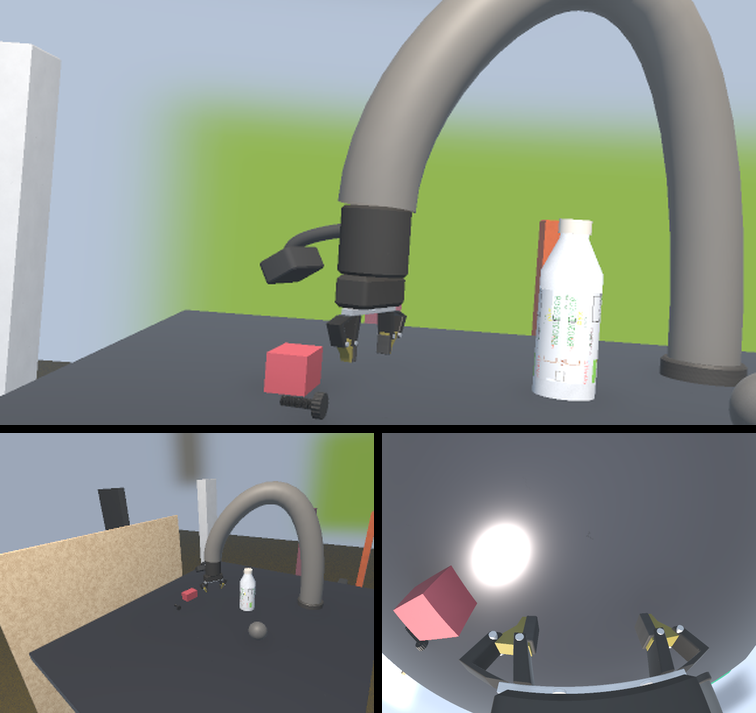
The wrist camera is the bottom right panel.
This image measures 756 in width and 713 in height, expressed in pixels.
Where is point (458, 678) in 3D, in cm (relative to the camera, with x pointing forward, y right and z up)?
(19.9, -18.8, -18.0)

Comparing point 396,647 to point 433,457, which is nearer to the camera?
point 433,457

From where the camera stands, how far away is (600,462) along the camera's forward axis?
0.216ft

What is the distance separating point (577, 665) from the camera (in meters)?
0.15

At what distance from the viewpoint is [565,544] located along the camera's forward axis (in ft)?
0.29

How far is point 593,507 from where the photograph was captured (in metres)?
0.08

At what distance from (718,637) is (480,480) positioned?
303mm

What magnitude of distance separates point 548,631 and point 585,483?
10.5 cm

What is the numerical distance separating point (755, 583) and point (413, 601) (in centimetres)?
31.9

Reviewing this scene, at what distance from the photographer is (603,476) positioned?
0.07 meters

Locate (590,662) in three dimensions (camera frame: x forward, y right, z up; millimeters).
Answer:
(151, 22, -91)

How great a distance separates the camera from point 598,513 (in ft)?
0.26

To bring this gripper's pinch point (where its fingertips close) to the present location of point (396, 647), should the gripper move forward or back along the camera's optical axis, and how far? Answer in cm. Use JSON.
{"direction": "forward", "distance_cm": 8.3}

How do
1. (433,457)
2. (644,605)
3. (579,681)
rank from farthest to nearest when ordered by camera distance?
(579,681), (644,605), (433,457)

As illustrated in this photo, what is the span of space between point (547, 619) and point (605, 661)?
3.34 inches

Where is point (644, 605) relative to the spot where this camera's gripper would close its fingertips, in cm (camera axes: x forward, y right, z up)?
(1.3, 4.3, 0.7)

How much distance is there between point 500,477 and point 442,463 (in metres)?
0.04

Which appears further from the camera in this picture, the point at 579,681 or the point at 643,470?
the point at 579,681

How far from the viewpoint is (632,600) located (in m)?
0.11

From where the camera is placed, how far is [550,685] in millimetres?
184

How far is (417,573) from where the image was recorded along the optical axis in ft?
0.31

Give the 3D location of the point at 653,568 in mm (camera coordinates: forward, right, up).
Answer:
(96, 53, 3)

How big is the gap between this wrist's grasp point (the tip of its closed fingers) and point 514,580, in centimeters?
5.3

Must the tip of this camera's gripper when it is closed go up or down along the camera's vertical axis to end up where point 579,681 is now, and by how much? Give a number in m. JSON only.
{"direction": "down", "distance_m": 0.104}

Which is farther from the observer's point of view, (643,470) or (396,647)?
(396,647)

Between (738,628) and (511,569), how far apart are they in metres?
0.31

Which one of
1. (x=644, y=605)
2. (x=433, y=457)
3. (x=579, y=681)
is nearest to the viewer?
(x=433, y=457)
